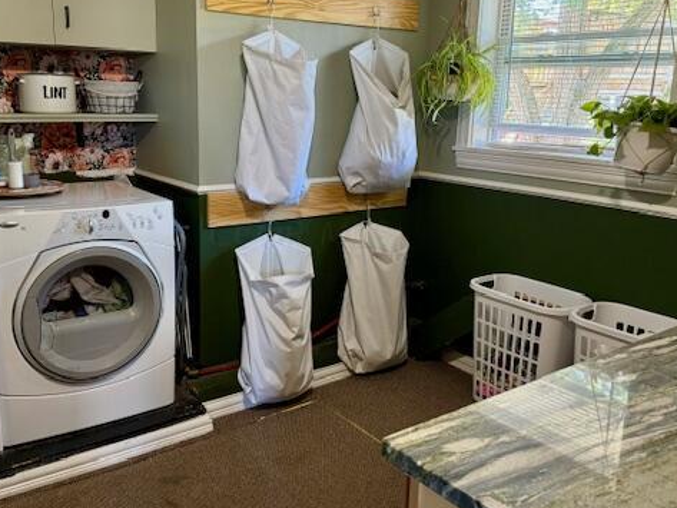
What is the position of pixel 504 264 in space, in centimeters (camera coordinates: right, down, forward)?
(80, 5, 313)

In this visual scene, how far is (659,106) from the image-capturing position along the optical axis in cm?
238

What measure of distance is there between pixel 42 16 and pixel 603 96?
2365 millimetres

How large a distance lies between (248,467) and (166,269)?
83cm

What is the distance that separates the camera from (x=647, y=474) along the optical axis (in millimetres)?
923

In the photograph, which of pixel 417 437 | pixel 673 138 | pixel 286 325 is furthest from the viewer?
pixel 286 325

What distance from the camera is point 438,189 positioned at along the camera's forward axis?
3.40m

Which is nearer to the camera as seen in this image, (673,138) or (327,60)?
(673,138)

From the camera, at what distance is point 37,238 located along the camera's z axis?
218 cm

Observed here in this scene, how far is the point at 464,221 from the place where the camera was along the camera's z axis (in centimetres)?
329

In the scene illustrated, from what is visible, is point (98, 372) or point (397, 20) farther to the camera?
point (397, 20)

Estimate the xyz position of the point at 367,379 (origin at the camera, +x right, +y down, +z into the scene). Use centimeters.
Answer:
(14, 63, 324)

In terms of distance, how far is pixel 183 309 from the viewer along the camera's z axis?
2708 mm

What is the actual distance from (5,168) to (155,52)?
2.73 ft

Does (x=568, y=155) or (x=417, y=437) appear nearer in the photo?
(x=417, y=437)

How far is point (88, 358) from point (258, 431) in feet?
2.53

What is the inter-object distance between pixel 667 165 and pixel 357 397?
1.64 meters

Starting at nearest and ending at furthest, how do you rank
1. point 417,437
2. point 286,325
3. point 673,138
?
1. point 417,437
2. point 673,138
3. point 286,325

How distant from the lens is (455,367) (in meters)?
3.43

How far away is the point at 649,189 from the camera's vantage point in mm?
2570

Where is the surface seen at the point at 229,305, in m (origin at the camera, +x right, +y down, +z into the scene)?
(-0.49, 0.23, 2.86)

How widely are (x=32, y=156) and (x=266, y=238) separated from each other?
1.18 metres

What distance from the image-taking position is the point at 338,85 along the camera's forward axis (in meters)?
3.00
